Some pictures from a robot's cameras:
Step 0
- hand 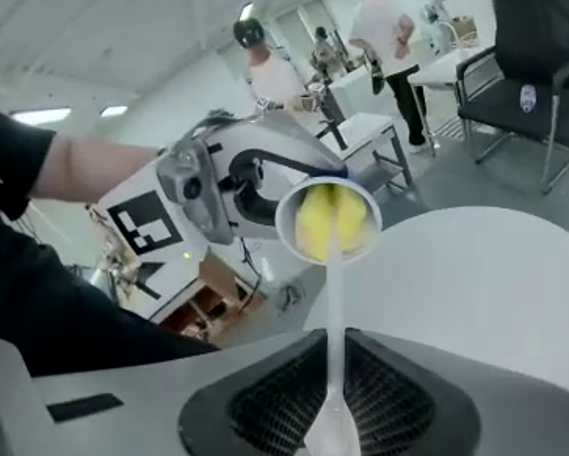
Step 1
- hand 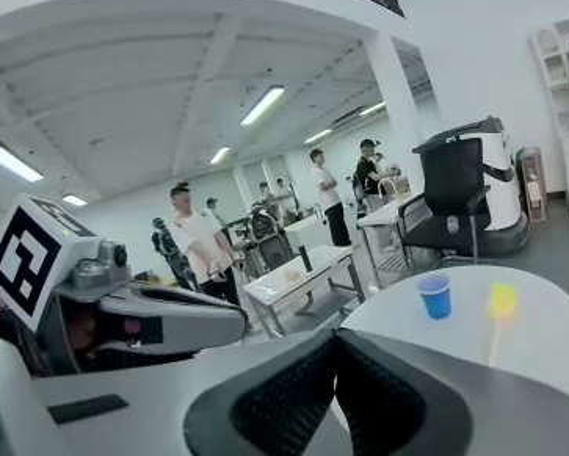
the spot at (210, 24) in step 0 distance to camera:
3.51 m
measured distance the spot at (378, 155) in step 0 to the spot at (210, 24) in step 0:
4.27 m
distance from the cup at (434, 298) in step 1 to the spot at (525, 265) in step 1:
1.57 m
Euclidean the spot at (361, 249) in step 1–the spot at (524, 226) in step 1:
2.20 m
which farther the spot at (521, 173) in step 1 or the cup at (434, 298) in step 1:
The spot at (521, 173) in step 1
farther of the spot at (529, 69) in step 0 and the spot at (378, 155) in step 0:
The spot at (378, 155) in step 0
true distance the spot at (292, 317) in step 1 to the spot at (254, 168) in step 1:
3.98 m
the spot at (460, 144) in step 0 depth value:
1.34 m
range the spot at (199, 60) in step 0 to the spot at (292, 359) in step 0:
6.07 m
